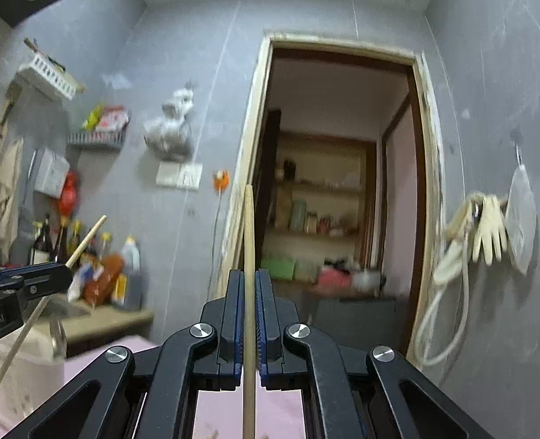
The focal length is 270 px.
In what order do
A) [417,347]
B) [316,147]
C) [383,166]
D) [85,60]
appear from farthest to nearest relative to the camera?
[316,147], [383,166], [85,60], [417,347]

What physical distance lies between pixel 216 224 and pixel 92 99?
86.1cm

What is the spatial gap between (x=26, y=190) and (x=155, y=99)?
65.7cm

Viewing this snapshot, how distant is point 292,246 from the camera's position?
218.8 centimetres

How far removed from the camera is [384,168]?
6.563ft

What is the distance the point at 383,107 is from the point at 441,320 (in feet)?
5.56

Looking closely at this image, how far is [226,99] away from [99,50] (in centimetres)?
71.1

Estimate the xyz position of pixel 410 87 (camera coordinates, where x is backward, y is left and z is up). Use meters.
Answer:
(-1.040, -0.670, 0.595)

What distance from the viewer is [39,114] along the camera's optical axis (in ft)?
2.30

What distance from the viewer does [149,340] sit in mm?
841

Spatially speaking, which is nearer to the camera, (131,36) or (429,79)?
(429,79)

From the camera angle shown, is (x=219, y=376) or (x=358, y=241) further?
(x=358, y=241)

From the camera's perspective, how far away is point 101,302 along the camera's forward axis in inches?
29.09

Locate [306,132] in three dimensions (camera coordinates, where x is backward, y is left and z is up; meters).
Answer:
(-2.225, -0.321, 0.732)

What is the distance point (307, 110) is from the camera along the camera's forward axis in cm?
216.9

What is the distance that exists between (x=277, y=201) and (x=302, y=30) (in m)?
1.40

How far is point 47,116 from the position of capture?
2.451ft

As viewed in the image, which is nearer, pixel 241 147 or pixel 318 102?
pixel 241 147

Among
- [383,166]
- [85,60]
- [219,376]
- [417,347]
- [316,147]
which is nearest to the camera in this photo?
[219,376]

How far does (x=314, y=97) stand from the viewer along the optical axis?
6.506ft

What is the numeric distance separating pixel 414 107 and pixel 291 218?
135.5 centimetres

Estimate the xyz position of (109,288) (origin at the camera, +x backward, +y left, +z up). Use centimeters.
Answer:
(-76.2, 51.7, -23.5)

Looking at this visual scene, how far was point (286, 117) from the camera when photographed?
2.22 m
